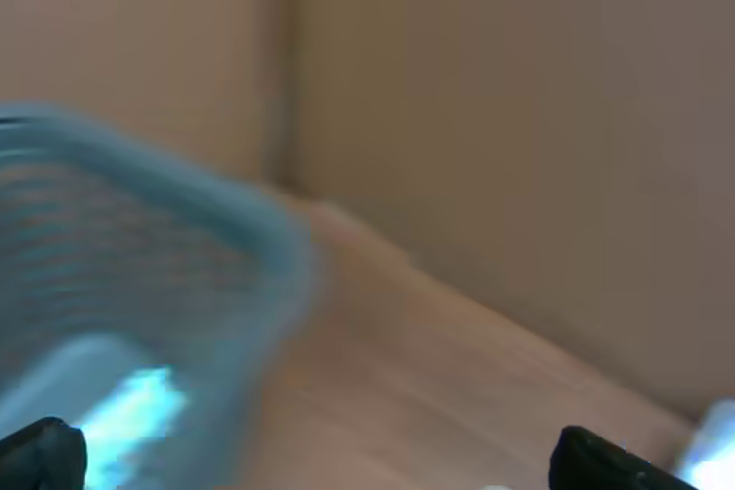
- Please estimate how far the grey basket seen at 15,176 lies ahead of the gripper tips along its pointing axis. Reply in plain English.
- The axial distance from the jaws to the grey basket seen at 15,176 is 29.3 cm.
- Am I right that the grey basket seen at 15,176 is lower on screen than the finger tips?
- No.
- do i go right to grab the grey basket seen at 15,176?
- no
